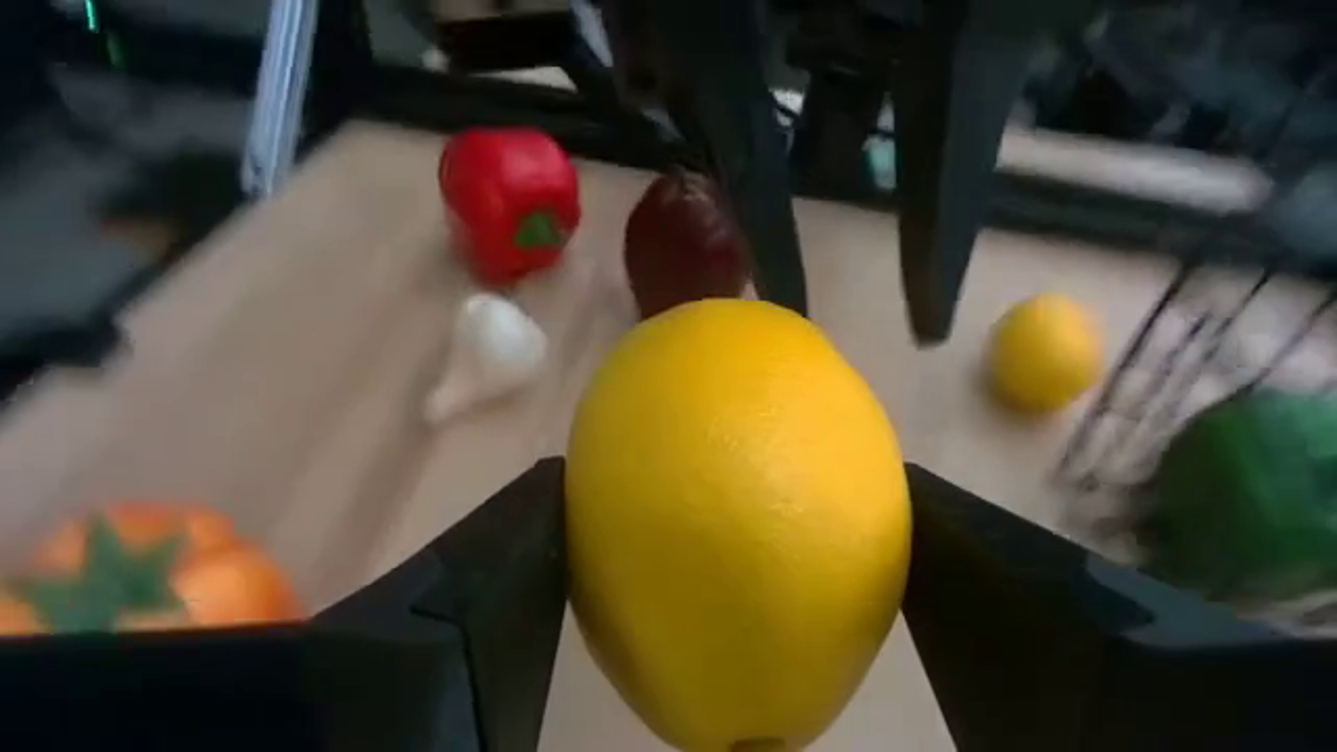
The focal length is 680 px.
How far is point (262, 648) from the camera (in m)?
0.038
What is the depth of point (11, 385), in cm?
30.4
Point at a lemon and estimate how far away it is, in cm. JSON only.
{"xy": [740, 502], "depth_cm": 8.0}
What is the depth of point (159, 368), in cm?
31.9
